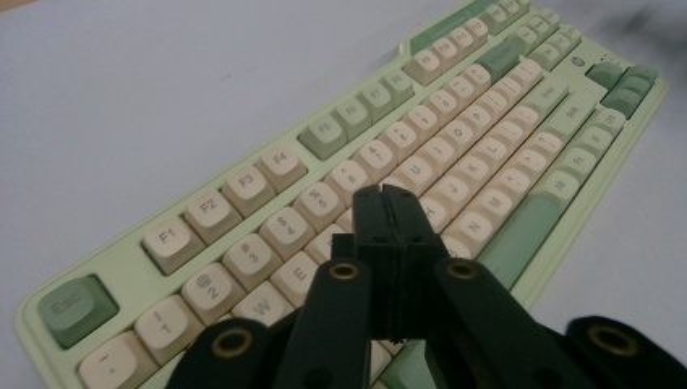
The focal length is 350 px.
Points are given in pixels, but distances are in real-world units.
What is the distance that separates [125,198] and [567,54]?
0.302m

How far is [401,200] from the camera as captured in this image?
9.6 centimetres

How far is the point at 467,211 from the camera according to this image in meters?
0.165

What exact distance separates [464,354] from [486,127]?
0.166 metres

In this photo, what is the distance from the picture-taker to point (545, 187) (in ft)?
0.578

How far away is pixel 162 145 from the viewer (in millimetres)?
209

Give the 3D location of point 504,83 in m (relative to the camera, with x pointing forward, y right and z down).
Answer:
(0.215, 0.099, -0.068)

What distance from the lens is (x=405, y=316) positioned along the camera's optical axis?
7.8cm

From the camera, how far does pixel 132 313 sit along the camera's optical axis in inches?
5.08

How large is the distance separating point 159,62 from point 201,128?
7.7 cm

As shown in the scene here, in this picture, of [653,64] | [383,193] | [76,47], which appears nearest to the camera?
[383,193]

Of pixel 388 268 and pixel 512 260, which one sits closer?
pixel 388 268

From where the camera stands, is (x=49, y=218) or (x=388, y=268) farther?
(x=49, y=218)

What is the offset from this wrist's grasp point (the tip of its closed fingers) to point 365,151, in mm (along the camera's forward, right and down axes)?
(58, 1, -29)

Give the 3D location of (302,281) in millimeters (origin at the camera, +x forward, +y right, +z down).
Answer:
(138, -16, 34)

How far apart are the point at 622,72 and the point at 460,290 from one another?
278mm

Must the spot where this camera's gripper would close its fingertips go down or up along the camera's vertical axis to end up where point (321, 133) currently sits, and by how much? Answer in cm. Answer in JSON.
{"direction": "up", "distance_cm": 3.7}

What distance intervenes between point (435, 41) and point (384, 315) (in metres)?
0.213

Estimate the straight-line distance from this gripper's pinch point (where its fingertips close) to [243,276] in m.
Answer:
0.058

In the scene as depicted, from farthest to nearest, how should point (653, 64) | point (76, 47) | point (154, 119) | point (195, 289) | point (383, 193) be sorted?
point (653, 64) → point (76, 47) → point (154, 119) → point (195, 289) → point (383, 193)

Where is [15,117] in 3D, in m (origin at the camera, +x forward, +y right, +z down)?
(0.213, -0.201, -0.047)

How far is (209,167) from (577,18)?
0.352m

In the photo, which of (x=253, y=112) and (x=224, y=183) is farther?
(x=253, y=112)

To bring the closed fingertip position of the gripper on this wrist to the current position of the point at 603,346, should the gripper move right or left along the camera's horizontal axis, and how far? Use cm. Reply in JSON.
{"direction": "right", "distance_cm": 3.1}

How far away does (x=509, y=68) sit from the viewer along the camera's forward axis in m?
0.228

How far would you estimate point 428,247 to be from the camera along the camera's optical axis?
0.253 ft

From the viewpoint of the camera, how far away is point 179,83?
0.239m
